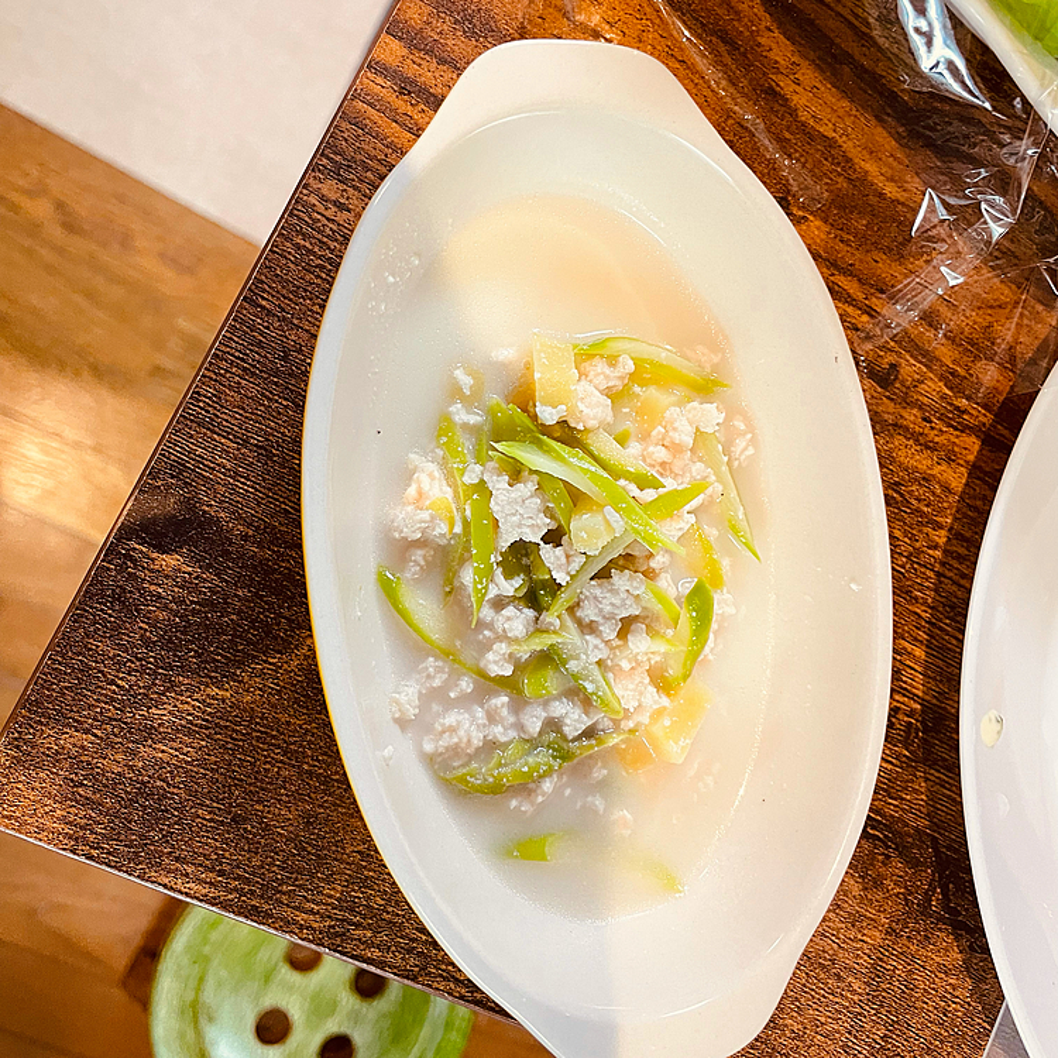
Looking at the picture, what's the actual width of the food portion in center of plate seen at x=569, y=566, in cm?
9 cm.
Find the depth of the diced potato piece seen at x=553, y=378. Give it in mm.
336 mm.
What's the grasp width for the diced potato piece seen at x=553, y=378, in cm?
1 cm.
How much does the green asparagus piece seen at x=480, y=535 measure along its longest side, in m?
0.05 m.
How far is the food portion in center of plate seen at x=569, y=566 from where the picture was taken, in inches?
13 in.
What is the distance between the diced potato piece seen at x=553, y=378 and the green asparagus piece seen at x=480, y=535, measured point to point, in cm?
4 cm.
